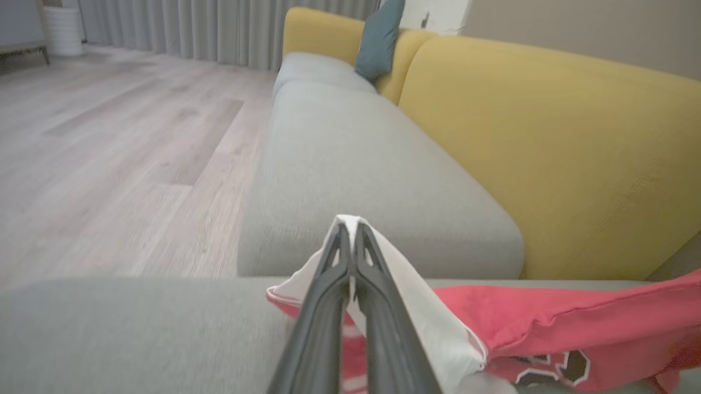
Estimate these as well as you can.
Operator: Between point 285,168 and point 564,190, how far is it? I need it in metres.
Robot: Around 0.558 metres.
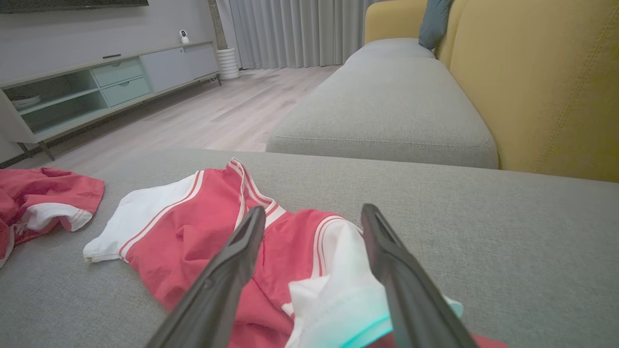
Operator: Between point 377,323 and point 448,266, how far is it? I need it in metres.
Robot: Around 0.149 metres.
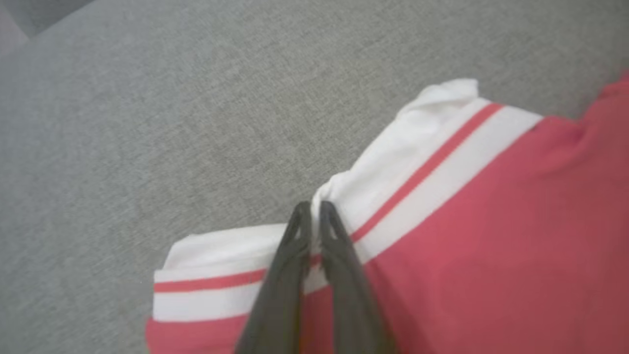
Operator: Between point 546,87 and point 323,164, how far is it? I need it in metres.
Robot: Around 0.109 metres.
